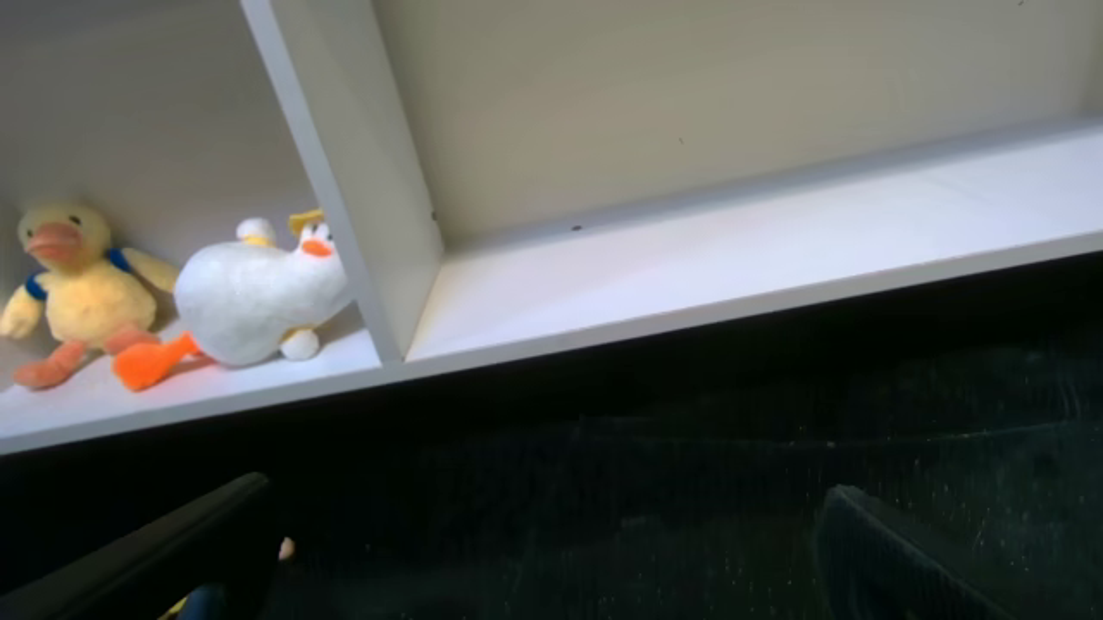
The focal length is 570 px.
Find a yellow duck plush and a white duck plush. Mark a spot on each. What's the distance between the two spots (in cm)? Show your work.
Yellow duck plush: pixel (90, 293), depth ≈ 40.2 cm
White duck plush: pixel (259, 293), depth ≈ 33.3 cm
Difference in the image plane ≈ 15.8 cm
Depth difference = 40.2 - 33.3 = 6.9 cm
Straight-line distance = √(difference in the image plane² + depth difference²) = √(15.8² + 6.9²) = 17.2 cm
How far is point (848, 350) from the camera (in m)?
0.386
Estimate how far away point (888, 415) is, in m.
0.328
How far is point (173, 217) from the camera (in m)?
0.451
